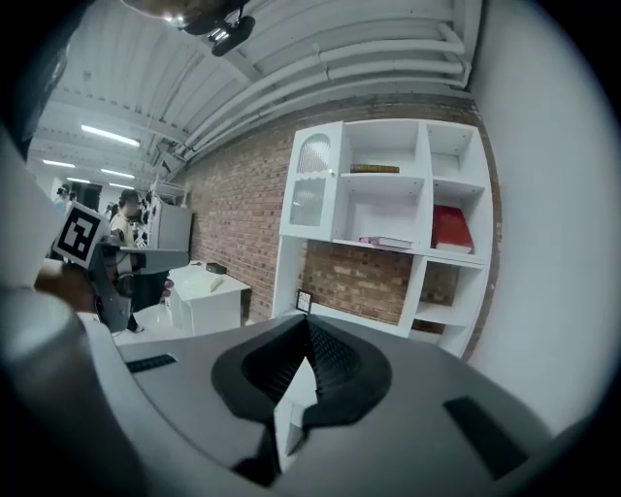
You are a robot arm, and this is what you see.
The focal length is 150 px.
Who's closer to the camera, the closed cabinet door at pixel (313, 189) or point (339, 245)?
the closed cabinet door at pixel (313, 189)
camera to point (396, 212) distance pls
0.740 m
In terms of distance from the camera, does point (403, 304) exceed point (243, 250)? True or false?
false
